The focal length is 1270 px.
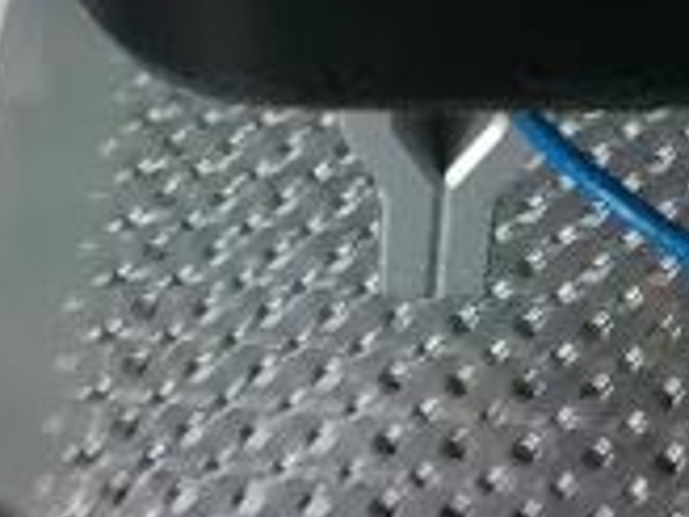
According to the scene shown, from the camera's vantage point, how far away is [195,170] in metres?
0.43

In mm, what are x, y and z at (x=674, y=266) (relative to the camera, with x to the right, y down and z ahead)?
(101, 2, 390)

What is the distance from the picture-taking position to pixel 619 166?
408 millimetres

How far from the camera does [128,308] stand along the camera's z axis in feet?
1.33

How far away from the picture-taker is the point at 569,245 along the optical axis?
0.40 metres

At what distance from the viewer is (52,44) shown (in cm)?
45.5

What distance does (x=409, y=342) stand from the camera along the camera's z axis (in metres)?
0.39

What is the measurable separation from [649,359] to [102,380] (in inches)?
6.54

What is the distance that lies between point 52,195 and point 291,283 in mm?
90

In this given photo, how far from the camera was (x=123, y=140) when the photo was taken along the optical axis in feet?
1.42

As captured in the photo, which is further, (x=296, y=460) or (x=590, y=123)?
(x=590, y=123)

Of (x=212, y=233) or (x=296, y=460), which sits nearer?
(x=296, y=460)

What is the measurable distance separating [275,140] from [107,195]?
59 mm

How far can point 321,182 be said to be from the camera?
0.42m

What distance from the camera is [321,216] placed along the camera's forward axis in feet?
1.35

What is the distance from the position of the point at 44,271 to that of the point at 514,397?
15.7 cm

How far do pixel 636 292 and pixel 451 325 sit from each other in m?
0.06

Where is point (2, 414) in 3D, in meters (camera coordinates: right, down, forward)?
(-0.106, 0.048, 0.397)

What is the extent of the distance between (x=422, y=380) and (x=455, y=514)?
0.04 meters

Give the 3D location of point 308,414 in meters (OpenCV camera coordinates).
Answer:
(-0.011, 0.047, 0.385)
